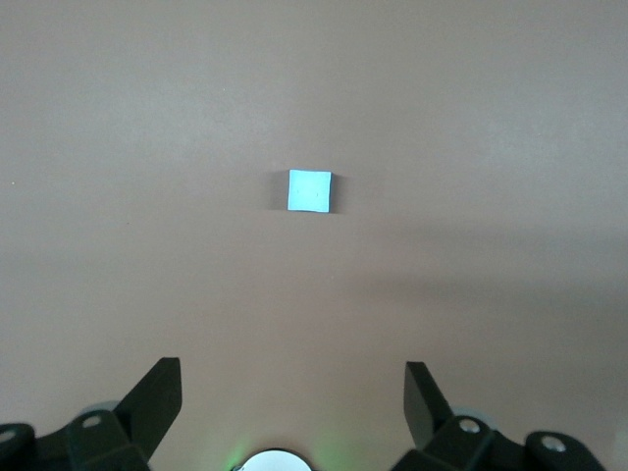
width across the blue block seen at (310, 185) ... 5.9 centimetres
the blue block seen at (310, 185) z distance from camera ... 56.2 centimetres
